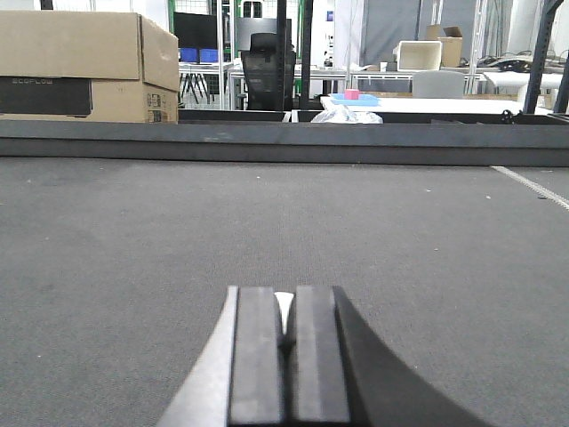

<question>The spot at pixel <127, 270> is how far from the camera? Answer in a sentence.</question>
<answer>Its depth is about 482 millimeters.</answer>
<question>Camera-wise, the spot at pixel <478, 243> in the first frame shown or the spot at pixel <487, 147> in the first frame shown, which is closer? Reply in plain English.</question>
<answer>The spot at pixel <478, 243> in the first frame shown, by the look of it.</answer>
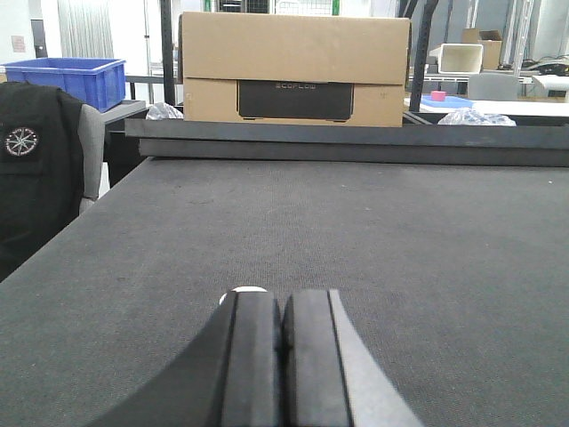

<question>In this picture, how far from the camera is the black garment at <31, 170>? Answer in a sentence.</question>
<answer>Its depth is about 1008 millimeters.</answer>
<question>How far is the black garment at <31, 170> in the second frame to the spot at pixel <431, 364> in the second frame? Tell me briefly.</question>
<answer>Just about 965 millimeters.</answer>
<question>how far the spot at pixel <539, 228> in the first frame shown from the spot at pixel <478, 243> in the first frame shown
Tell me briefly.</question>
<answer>Estimated: 119 millimeters.</answer>
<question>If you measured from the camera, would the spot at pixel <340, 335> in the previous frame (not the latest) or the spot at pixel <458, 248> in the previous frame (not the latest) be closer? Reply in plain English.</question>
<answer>Going with the spot at pixel <340, 335> in the previous frame (not the latest).</answer>
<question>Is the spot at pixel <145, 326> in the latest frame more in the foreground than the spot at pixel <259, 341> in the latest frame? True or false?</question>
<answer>false</answer>
